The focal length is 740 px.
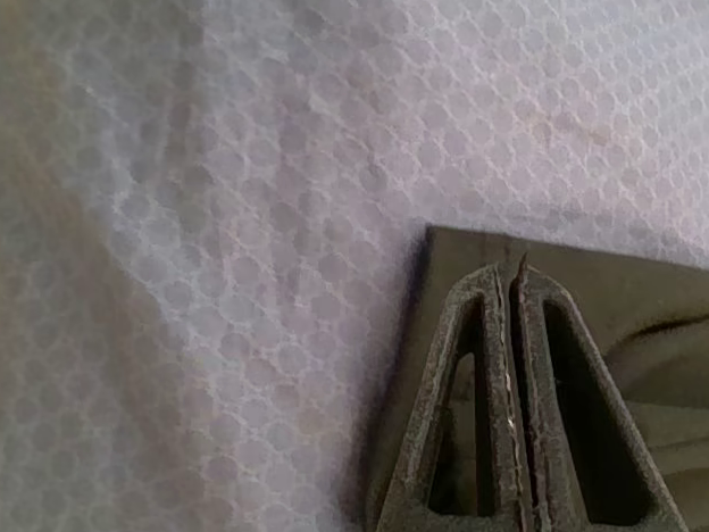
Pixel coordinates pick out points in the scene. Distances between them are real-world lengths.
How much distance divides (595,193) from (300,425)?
0.328 ft

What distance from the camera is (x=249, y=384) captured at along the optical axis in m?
0.168

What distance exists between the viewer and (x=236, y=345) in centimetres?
16.7

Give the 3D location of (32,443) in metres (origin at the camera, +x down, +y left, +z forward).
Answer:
(0.042, 0.075, 0.181)

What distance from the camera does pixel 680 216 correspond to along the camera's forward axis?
0.214 meters

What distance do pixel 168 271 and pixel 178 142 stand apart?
0.028 meters

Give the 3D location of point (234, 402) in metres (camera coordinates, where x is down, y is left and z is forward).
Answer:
(0.031, 0.026, 0.168)

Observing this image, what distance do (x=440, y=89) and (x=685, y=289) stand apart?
9.1cm

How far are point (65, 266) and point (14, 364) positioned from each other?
30 millimetres

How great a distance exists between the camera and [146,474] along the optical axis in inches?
6.85

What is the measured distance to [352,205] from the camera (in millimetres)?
171

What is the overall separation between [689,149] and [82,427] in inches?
7.21

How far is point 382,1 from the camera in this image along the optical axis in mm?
174

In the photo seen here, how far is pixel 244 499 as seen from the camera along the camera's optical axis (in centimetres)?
17.2

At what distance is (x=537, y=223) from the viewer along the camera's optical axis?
18.8cm

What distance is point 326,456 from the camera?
0.173 metres

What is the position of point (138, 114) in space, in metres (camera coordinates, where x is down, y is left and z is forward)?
(-0.032, 0.046, 0.169)

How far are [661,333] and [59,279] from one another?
0.154 m
